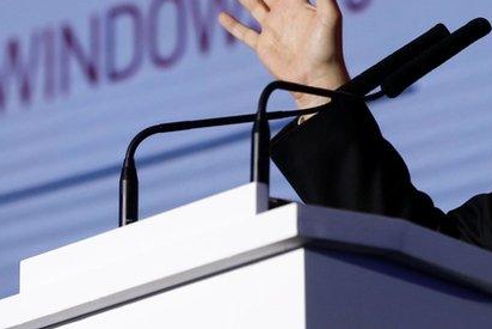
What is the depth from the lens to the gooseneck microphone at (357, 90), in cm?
736.8
